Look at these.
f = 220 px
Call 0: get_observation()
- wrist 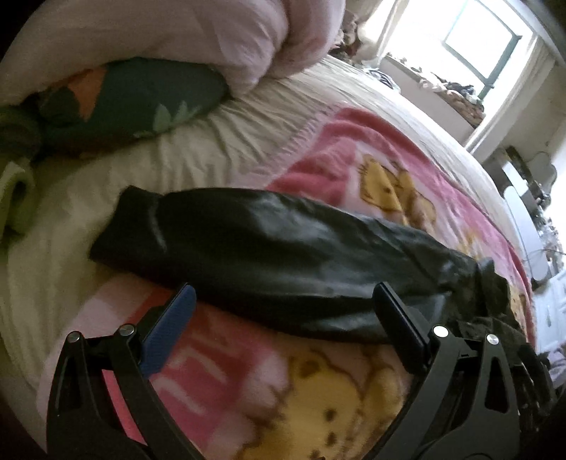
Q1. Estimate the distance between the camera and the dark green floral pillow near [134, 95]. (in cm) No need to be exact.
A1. 20 centimeters

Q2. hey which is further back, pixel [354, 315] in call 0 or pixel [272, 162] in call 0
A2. pixel [272, 162] in call 0

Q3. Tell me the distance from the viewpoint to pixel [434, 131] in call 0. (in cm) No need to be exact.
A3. 92 centimeters

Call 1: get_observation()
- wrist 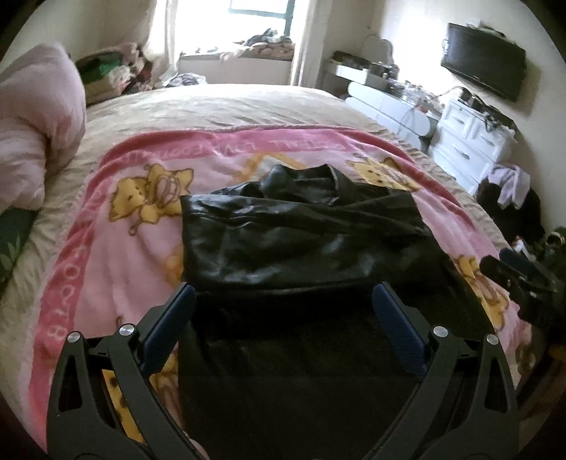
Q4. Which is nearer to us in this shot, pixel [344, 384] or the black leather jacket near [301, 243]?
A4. pixel [344, 384]

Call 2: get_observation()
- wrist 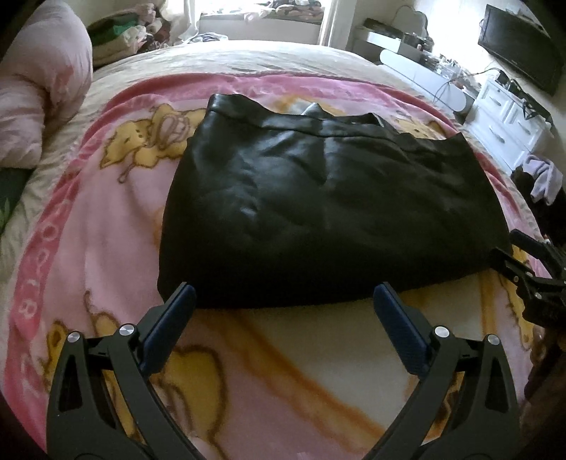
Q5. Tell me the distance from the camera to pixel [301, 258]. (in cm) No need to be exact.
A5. 15 centimeters

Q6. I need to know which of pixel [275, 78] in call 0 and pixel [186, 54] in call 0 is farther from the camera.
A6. pixel [275, 78] in call 0

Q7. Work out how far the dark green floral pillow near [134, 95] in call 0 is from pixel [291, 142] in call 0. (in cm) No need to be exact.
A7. 26 centimeters

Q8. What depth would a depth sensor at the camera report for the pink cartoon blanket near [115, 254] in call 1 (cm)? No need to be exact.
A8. 27 centimeters

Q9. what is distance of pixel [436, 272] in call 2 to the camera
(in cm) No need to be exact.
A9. 17 centimeters

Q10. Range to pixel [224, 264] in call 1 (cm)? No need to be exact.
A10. 25 centimeters

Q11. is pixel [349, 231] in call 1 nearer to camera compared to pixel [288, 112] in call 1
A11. yep

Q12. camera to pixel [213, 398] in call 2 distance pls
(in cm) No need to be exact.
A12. 11 centimeters

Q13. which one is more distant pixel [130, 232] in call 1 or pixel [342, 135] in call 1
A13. pixel [342, 135] in call 1

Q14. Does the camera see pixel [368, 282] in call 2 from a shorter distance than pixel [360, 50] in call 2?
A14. yep

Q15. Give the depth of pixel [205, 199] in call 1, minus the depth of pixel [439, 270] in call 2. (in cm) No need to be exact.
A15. 16 centimeters

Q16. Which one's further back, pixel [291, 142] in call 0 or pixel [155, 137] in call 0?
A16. pixel [291, 142] in call 0

